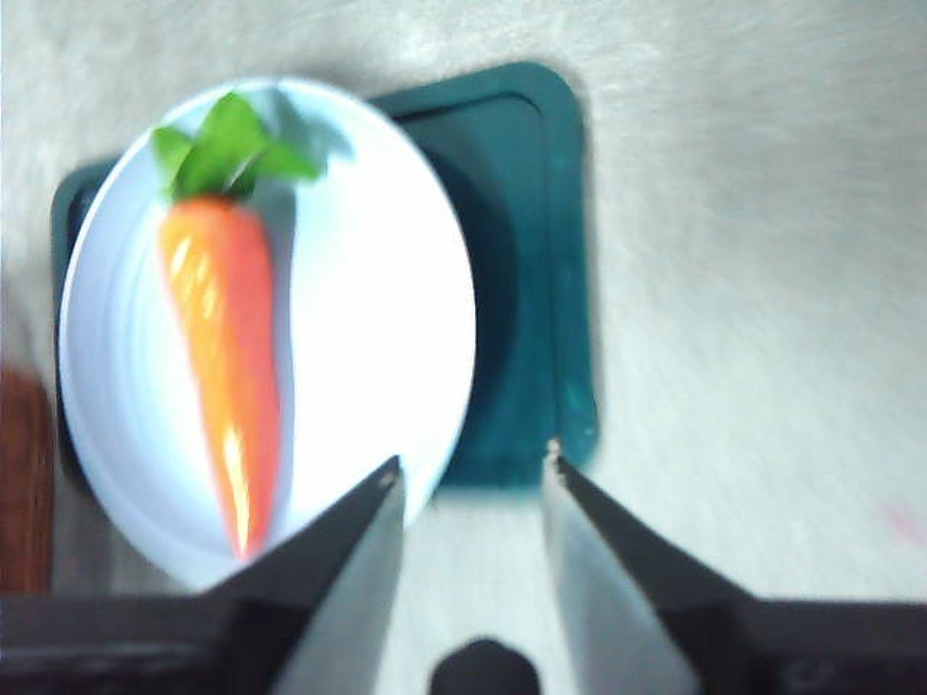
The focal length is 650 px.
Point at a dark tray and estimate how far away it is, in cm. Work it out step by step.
Position in the image: (497, 131)
Edges: (470, 74), (540, 457)
Size in pixels = √((540 − 470)² + (457 − 74)²) = 389 px
Physical size ≈ 14.1 cm
Distance = focal length × physical size / size in pixels = 650 × 14.1 / 389 = 23.6 cm
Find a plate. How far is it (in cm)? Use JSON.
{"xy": [374, 325], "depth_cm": 25.4}
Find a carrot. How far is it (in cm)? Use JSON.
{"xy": [213, 239], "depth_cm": 23.6}
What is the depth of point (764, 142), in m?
0.21
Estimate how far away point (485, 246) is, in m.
0.24
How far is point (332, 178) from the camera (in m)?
0.26
